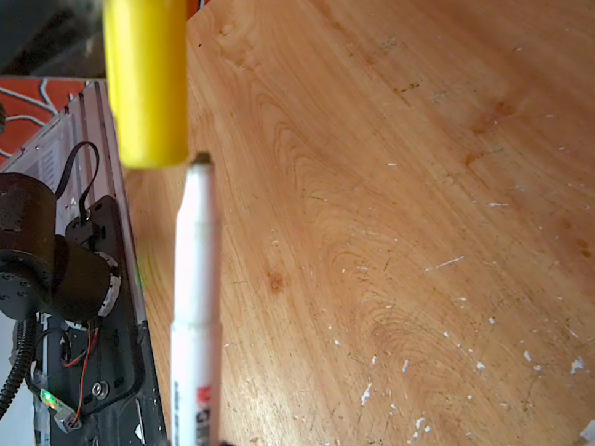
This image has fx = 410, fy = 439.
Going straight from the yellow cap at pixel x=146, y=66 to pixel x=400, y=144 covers 11 in.
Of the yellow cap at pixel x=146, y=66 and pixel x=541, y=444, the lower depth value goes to the yellow cap at pixel x=146, y=66.
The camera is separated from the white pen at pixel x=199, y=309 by 3 in.
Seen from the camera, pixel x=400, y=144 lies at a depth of 12 in.
